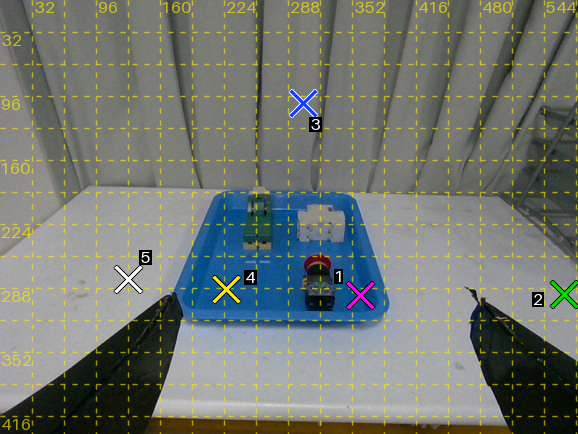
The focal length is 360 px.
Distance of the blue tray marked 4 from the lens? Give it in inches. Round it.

20

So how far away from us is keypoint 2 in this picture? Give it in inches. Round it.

20

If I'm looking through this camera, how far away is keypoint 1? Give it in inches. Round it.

19

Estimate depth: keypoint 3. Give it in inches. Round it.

26

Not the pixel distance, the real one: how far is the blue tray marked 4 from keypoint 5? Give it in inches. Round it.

6

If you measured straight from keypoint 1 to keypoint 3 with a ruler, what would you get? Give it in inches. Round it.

14

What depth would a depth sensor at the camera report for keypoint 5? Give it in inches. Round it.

20

